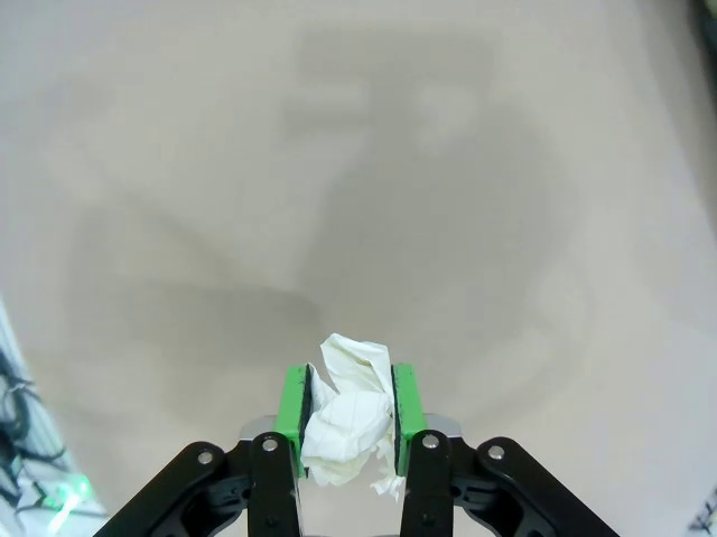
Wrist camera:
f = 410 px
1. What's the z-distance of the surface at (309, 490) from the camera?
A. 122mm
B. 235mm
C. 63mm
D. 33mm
B. 235mm
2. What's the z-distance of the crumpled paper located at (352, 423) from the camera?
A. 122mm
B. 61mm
A. 122mm
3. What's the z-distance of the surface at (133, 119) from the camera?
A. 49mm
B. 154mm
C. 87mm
B. 154mm
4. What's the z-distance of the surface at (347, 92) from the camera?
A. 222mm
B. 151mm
B. 151mm
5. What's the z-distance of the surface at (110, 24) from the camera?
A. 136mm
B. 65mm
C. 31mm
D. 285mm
A. 136mm
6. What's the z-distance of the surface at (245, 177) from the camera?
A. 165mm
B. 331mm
A. 165mm
